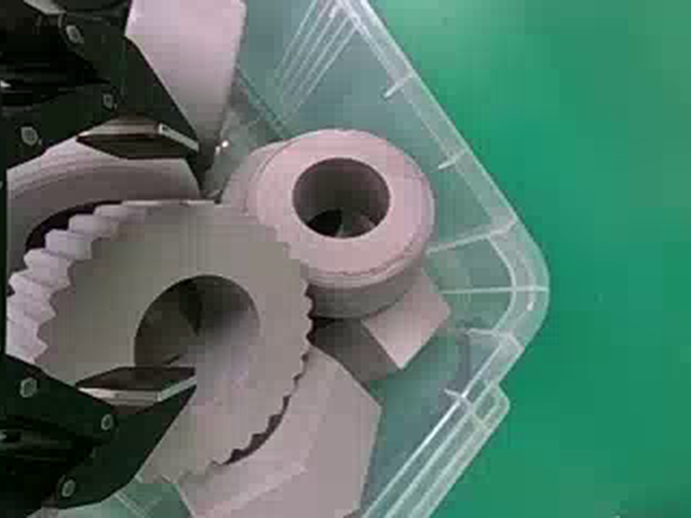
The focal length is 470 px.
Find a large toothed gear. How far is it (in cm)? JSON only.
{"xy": [141, 247], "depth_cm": 16.0}
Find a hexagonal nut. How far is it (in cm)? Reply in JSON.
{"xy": [299, 480], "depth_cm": 19.0}
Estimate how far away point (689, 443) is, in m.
0.524
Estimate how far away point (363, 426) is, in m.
0.232
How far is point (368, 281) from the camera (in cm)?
22.5
